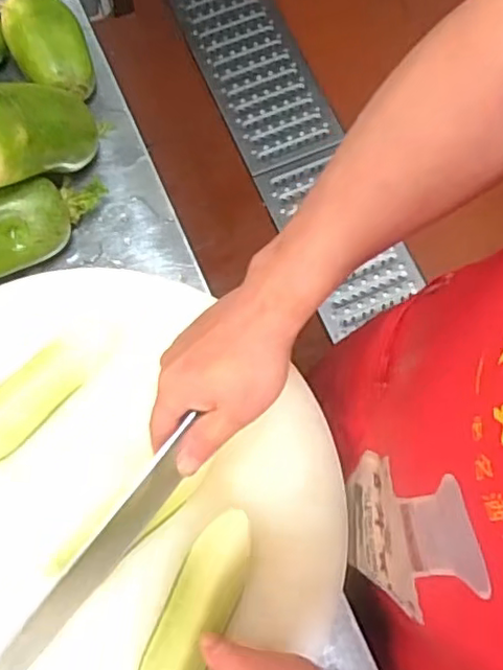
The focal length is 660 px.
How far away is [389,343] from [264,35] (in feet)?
4.388

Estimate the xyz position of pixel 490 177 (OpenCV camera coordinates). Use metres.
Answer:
(0.135, -0.089, 0.380)

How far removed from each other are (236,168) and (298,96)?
0.801ft

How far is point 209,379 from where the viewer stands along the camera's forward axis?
424mm

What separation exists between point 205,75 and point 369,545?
1.407 m

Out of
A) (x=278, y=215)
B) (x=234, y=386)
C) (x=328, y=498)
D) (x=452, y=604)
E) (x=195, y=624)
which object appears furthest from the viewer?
(x=278, y=215)

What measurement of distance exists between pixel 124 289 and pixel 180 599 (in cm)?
27.1

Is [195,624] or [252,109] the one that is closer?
[195,624]

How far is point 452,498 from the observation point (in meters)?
0.342

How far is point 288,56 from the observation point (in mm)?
1623

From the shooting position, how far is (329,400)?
26.28 inches

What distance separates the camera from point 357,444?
54.7 centimetres

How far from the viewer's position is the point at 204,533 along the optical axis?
20.27 inches

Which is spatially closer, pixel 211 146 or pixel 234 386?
pixel 234 386

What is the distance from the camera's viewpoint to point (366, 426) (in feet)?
1.702

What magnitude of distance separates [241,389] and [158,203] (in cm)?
30.8

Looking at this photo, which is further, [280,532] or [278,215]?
[278,215]

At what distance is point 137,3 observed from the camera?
166.2 centimetres

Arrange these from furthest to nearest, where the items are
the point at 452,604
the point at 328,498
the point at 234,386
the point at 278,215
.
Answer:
the point at 278,215 → the point at 328,498 → the point at 234,386 → the point at 452,604

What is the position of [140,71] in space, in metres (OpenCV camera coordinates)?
(-0.273, -0.648, 1.596)

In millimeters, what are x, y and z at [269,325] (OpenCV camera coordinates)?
(11, -6, 414)

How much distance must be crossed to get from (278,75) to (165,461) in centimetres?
137.3

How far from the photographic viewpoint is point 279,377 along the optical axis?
0.422 meters
